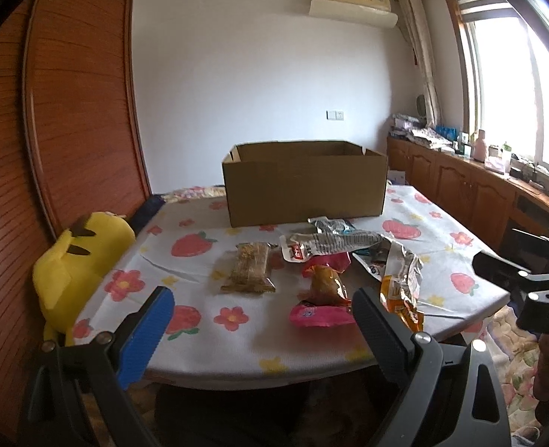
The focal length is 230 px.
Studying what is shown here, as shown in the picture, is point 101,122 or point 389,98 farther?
point 389,98

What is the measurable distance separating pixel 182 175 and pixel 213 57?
1184 millimetres

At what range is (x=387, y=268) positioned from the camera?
255 mm

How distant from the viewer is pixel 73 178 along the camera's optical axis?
0.544 m

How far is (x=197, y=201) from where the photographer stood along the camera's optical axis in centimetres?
56.2

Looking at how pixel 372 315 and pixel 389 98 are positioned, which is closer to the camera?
pixel 372 315

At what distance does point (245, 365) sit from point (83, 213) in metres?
0.786

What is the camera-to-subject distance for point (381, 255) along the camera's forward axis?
0.981 feet

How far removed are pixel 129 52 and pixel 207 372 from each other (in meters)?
1.394

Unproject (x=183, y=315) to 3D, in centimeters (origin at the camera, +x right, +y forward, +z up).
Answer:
(-10.2, 23.1, -10.4)

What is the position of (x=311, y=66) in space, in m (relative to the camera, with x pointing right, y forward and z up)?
(0.350, 1.717, 1.425)

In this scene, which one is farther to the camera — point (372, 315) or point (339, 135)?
point (339, 135)

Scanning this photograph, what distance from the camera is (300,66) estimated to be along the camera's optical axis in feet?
5.635

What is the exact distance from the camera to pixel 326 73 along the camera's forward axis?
1.754 meters

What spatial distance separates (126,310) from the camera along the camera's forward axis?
0.750ft

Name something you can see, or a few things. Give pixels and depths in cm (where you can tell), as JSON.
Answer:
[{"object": "yellow plush toy", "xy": [75, 261], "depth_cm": 42.5}, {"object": "open cardboard box", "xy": [305, 186], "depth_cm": 39.4}, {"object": "clear-wrapped brown bar", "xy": [249, 268]}, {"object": "pink-ended packet", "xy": [322, 294], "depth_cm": 22.5}]

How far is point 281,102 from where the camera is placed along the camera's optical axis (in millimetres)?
1870

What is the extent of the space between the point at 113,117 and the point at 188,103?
1183mm
